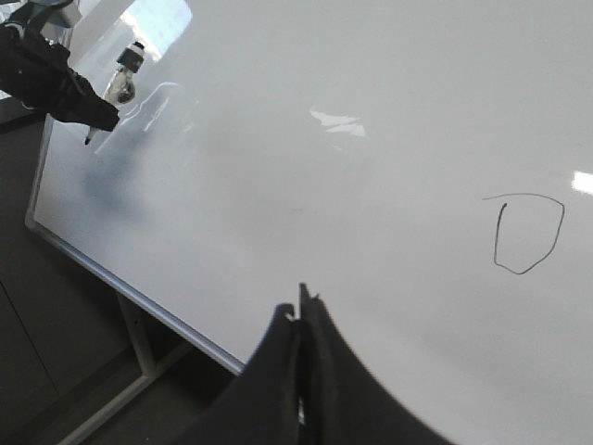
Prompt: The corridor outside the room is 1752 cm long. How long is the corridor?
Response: 1752 cm

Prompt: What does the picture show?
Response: A glossy whiteboard with a small hand-drawn outline on it, and a black gripper at the upper left holding a marker-like object.

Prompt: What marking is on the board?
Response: A thin, dark, roughly four-sided outline that isn't fully closed.

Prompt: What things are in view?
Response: A whiteboard with a metal frame, black gripper parts, a marker-like object and a drawn line.

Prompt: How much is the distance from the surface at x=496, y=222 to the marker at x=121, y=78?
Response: About 0.449 m.

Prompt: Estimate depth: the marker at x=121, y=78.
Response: About 0.557 m.

